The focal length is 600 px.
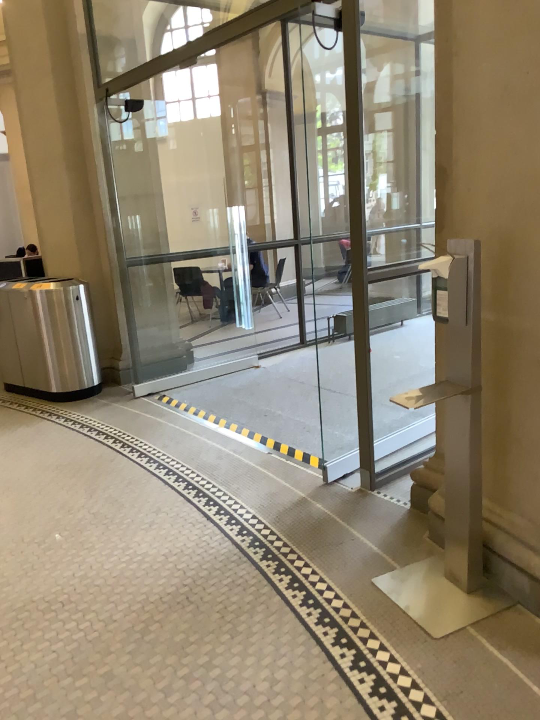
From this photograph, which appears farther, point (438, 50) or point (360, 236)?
point (360, 236)

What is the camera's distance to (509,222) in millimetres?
2080

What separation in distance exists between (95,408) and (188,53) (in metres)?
2.77

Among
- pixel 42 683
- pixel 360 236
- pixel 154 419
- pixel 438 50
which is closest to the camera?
pixel 42 683

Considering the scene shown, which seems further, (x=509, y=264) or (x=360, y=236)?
(x=360, y=236)

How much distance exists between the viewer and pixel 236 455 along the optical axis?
3.76m

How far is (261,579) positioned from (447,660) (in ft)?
2.66

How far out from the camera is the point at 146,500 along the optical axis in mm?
3250

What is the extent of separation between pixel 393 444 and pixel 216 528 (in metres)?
1.31

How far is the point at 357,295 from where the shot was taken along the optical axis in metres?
2.94

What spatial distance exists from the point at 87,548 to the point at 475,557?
5.71ft

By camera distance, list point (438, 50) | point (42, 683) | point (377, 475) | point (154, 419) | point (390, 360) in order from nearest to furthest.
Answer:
point (42, 683) < point (438, 50) < point (377, 475) < point (154, 419) < point (390, 360)

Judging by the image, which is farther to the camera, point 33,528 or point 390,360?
point 390,360

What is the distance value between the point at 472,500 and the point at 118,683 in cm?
141

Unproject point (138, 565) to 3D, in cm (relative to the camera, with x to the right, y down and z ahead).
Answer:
(-59, 92, 265)

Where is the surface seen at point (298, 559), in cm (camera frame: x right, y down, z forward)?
(12, 88, 260)

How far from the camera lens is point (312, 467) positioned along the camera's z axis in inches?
139

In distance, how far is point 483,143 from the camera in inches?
83.4

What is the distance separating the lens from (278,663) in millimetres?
2021

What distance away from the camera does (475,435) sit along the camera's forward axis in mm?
2158

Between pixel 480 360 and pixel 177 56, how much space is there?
2.77m

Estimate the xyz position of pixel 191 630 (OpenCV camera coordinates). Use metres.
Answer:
(-0.30, 1.01, 2.22)

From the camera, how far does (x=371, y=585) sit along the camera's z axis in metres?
2.39
